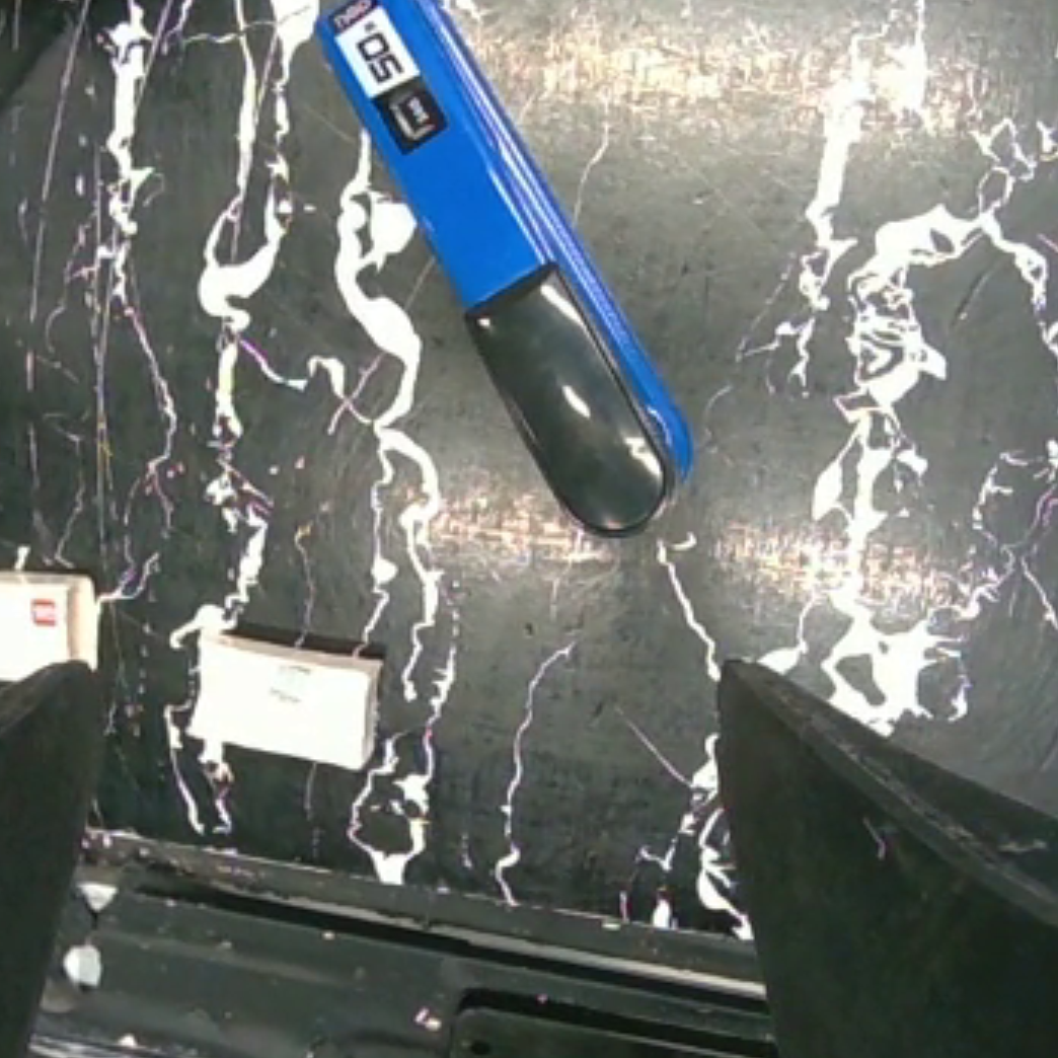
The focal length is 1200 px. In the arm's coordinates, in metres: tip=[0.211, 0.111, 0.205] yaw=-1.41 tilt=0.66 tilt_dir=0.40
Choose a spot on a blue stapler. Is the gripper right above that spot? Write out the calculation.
Blue stapler: at (600, 421)
Going straight down, the gripper lands at: (536, 449)
Gap right in the picture ≈ 0.020 m
Gap up in the picture ≈ 0.016 m
Picture right, in the arm's axes = (cos(yaw), sin(yaw)) = (cos(-1.41), sin(-1.41)) = (0.160, -0.987)
Picture up, in the arm's axes = (-sin(yaw), cos(yaw)) = (0.987, 0.160)
Move = gap right × picture right + gap up × picture up = 0.020 × (0.160, -0.987) + 0.016 × (0.987, 0.160) = (0.019, -0.017) m
New position = tip + move = (0.211, 0.111) + (0.019, -0.017) = (0.230, 0.094) m
Length of the move = √(0.019² + (-0.017)²) = 0.025 m
Lined up (within 0.02 m)? 0.025 ≥ 0.02, so no
